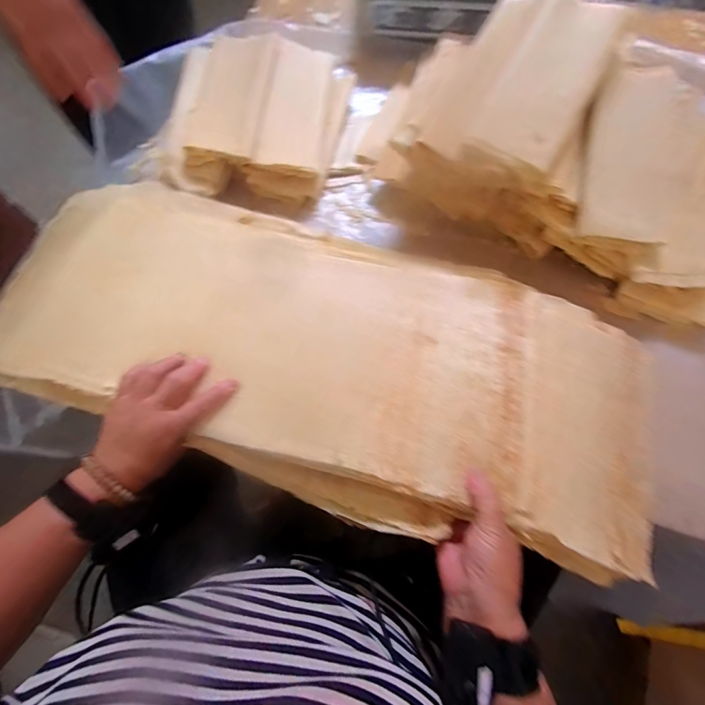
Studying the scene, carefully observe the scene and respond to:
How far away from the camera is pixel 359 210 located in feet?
1.918

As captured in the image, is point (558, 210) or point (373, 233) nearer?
point (558, 210)

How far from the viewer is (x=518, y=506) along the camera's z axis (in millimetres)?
359

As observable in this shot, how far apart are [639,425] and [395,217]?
423mm

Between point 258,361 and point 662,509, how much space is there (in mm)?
486

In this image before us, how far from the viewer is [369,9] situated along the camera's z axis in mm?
665

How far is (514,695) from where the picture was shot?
285 mm

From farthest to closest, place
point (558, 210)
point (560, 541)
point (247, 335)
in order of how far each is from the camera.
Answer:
point (558, 210) > point (247, 335) > point (560, 541)

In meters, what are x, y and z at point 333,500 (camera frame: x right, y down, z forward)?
(-0.021, 0.164, 0.395)

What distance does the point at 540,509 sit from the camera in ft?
1.180

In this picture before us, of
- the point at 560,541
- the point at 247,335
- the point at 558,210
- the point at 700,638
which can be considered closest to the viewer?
the point at 560,541

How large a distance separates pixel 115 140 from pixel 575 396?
815 millimetres

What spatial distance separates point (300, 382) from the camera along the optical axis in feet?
1.367

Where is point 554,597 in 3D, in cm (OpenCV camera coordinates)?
(41.0, 49.9, 73.7)

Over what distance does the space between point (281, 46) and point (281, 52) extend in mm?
13

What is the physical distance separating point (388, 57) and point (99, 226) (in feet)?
1.939

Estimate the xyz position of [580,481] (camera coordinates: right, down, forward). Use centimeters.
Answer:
(24.1, 13.8, 39.0)

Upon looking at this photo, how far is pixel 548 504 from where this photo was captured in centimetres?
36.3

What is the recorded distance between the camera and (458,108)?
0.458m

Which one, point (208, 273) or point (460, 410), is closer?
point (460, 410)

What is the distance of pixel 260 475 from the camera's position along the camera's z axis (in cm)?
40.3

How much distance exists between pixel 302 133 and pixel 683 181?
532 mm

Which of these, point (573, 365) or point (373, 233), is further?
point (373, 233)
